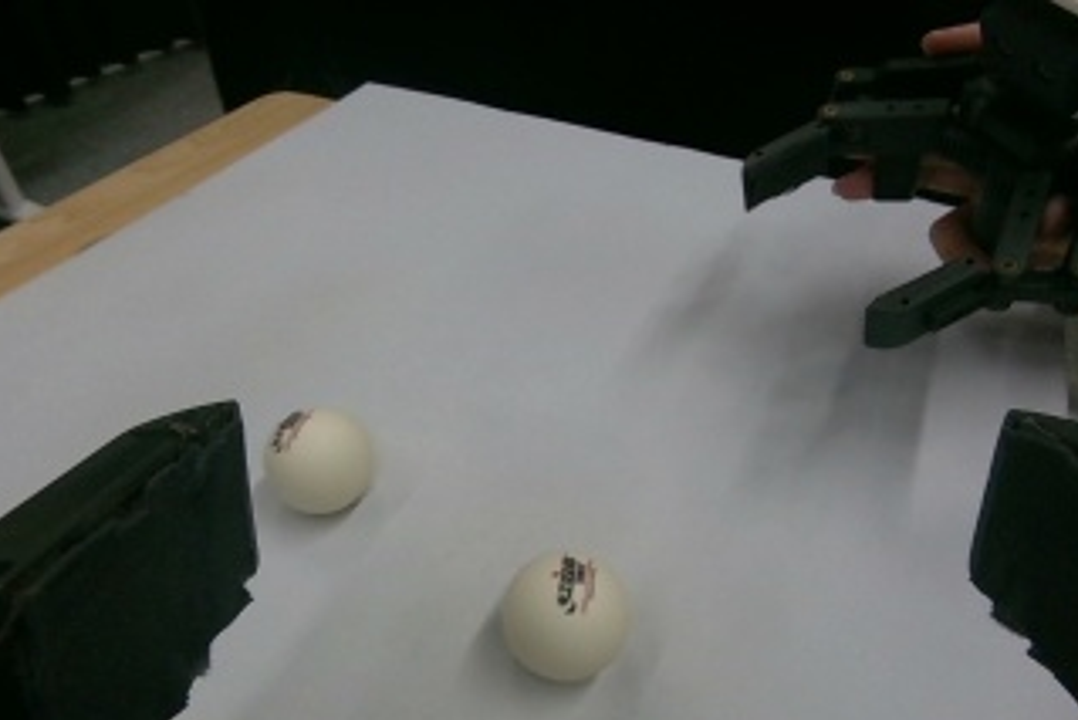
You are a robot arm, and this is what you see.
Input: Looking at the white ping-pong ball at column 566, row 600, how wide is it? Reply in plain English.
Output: About 3.8 centimeters.
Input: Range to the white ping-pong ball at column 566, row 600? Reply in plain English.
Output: The white ping-pong ball at column 566, row 600 sits about 21.5 centimeters away.
